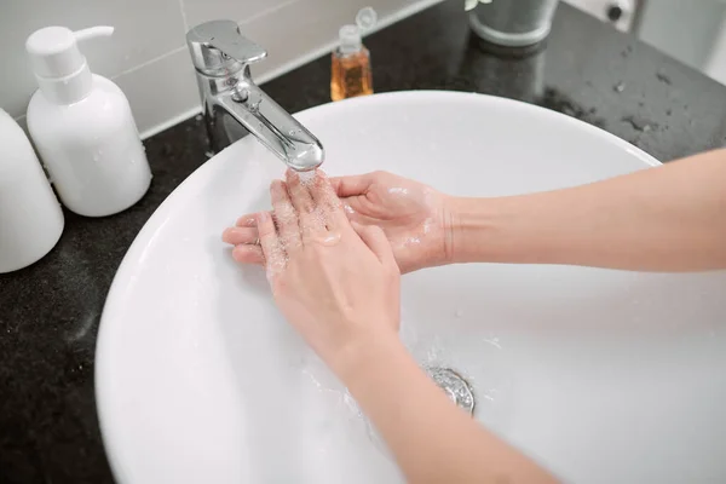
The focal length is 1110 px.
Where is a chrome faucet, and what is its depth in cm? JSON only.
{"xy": [245, 97], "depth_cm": 91.0}
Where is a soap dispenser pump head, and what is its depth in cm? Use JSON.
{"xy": [62, 61], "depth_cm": 83.5}
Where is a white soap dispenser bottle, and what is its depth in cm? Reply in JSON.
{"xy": [84, 126], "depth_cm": 86.5}
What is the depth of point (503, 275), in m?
0.965
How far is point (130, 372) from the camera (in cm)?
81.1
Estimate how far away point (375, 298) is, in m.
0.827
